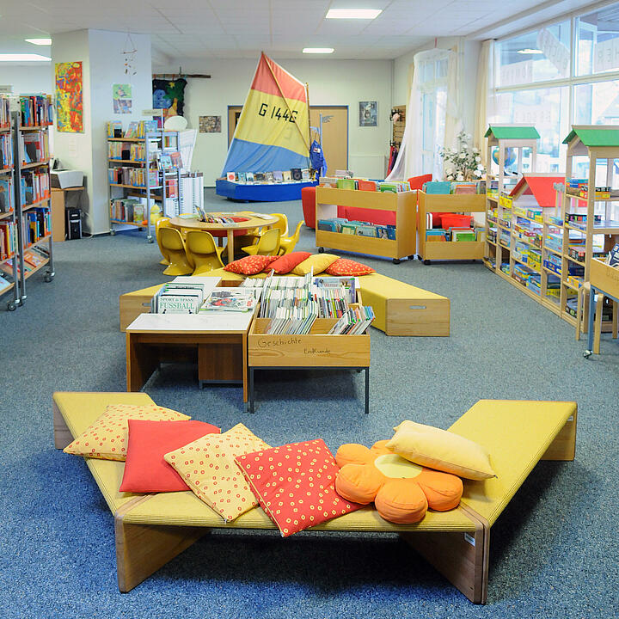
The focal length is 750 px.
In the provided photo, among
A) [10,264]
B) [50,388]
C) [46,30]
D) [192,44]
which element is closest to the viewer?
[50,388]

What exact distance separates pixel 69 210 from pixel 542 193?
6.54 metres

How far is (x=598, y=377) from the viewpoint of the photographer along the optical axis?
187 inches

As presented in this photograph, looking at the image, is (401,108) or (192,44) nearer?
(192,44)

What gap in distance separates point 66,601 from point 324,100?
1594cm

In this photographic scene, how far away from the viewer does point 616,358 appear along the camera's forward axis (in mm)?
5137

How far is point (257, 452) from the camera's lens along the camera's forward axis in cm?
278

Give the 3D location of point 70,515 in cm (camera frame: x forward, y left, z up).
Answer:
(311, 99, -85)

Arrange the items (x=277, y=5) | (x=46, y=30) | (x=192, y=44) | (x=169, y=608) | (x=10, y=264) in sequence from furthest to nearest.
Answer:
(x=192, y=44)
(x=46, y=30)
(x=277, y=5)
(x=10, y=264)
(x=169, y=608)

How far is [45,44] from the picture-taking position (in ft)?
40.8

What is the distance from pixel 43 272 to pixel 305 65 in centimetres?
1066

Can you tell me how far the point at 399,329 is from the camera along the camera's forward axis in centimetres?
574

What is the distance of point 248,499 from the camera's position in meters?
2.62

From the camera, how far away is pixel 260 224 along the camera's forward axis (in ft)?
25.7

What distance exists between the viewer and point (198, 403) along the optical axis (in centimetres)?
435

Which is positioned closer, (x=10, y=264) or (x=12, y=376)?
(x=12, y=376)

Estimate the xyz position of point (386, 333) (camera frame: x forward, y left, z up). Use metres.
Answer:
(5.78, -0.59, -0.18)

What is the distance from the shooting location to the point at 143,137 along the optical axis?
10.0m

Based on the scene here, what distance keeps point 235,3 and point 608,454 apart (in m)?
6.65

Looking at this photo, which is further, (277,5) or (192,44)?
(192,44)

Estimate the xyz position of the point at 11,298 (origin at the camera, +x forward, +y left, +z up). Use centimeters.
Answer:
(685, 272, 10)

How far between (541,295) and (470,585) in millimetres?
4657

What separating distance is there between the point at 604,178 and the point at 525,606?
6000mm
